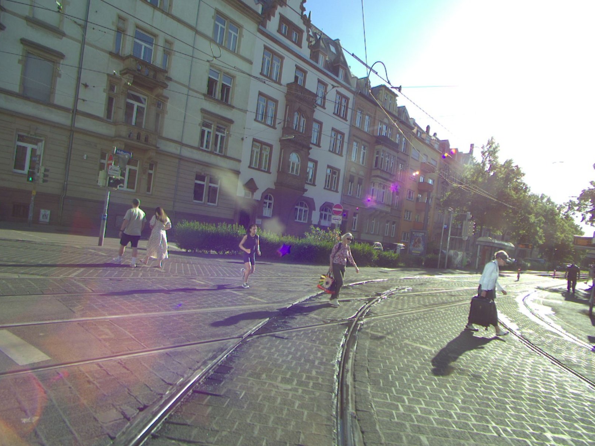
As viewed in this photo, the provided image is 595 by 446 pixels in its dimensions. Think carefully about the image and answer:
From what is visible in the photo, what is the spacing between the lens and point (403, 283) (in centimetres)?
1611

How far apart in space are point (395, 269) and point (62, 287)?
1930 cm

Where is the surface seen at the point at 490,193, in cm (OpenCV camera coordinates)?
(2489, -372, 4617)

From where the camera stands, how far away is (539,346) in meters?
7.25

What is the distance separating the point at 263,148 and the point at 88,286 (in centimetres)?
2607

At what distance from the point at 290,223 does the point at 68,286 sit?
27.7 m

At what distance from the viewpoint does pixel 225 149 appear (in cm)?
2929

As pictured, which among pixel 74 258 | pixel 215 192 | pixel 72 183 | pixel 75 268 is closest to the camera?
pixel 75 268

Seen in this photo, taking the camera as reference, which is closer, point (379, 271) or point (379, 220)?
point (379, 271)

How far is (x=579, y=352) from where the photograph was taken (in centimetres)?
715

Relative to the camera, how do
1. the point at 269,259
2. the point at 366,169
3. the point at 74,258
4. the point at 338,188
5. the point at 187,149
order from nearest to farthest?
the point at 74,258, the point at 269,259, the point at 187,149, the point at 338,188, the point at 366,169

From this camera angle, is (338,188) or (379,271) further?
(338,188)

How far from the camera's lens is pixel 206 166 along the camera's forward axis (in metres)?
28.0

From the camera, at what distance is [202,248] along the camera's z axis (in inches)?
672

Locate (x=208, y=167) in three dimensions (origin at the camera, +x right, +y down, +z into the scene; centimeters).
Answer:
(-672, -402, 2824)

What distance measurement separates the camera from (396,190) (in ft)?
161

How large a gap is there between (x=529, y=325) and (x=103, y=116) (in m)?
23.8

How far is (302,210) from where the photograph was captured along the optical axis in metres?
36.6

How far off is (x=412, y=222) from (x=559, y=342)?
4670 centimetres

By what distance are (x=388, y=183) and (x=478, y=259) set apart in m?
15.4

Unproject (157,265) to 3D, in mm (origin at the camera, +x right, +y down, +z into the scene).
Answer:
(-3857, 1137, 10364)

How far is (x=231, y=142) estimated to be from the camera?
2957 cm

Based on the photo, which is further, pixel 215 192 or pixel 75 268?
pixel 215 192
